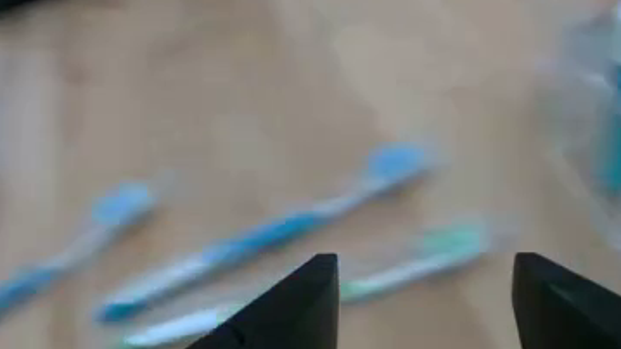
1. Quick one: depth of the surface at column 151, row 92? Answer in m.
Close to 0.413 m.
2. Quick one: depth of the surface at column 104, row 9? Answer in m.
Close to 0.514 m.
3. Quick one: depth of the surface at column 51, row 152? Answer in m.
Close to 0.394 m.
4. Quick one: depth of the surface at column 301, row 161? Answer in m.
Close to 0.330 m.
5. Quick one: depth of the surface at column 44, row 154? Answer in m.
Close to 0.394 m.
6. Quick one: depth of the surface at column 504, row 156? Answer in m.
Close to 0.295 m.
